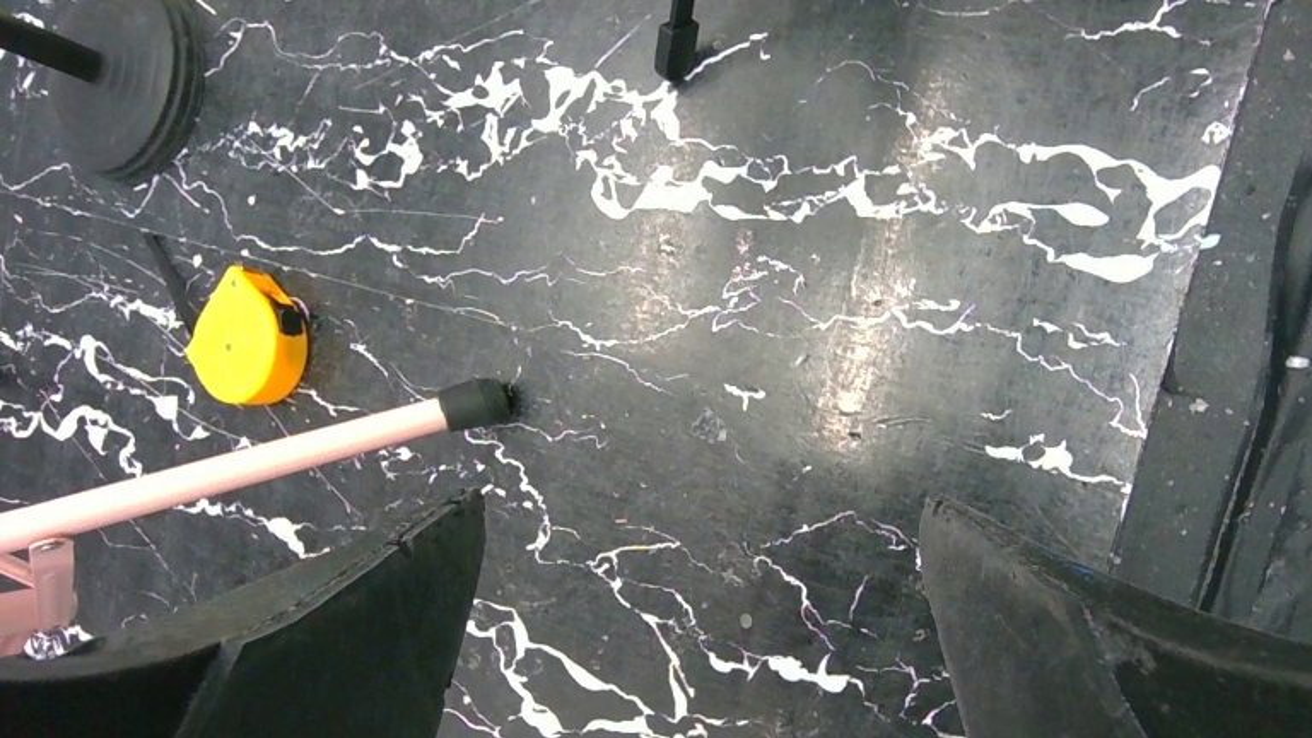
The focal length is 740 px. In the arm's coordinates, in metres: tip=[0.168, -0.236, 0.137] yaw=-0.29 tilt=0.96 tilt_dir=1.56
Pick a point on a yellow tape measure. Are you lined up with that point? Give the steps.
Yellow tape measure: pixel (248, 340)
Where the gripper would land if lowered vertically: (827, 475)
Gap right in the picture ≈ -0.269 m
Gap up in the picture ≈ 0.059 m
Picture right, in the arm's axes = (cos(yaw), sin(yaw)) = (cos(-0.29), sin(-0.29)) = (0.958, -0.286)
Picture up, in the arm's axes = (-sin(yaw), cos(yaw)) = (0.286, 0.958)
Move = gap right * picture right + gap up * picture up = -0.269 * (0.958, -0.286) + 0.059 * (0.286, 0.958) = (-0.241, 0.133) m
Goal = tip + move = (0.168, -0.236) + (-0.241, 0.133) = (-0.073, -0.103) m
Length of the move = sqrt((-0.241)^2 + 0.133^2) = 0.275 m
Lined up (within 0.02 m)? 0.275 >= 0.02, so no
